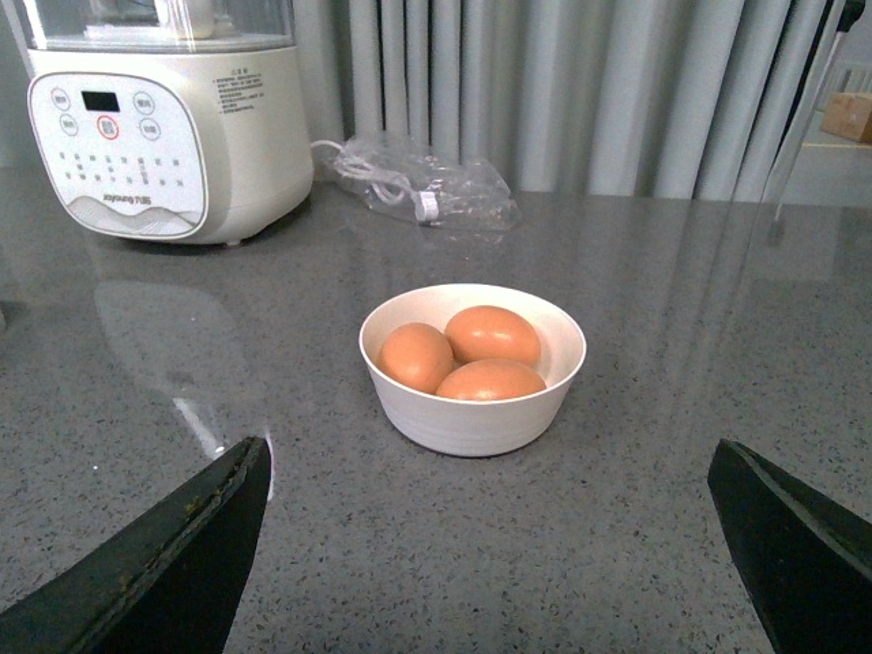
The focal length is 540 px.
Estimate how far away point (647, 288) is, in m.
0.445
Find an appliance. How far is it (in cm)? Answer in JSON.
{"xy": [165, 102], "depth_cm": 40.4}
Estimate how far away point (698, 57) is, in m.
0.589
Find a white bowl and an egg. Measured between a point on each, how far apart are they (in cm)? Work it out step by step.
White bowl: pixel (461, 428), depth ≈ 24.9 cm
Egg: pixel (485, 380), depth ≈ 25.4 cm
Gap across the image ≈ 2.4 cm
Depth gap = 25.4 - 24.9 = 0.5 cm
Distance = √(gap across the image² + depth gap²) = √(2.4² + 0.5²) = 2.5 cm
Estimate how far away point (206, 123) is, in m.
0.419
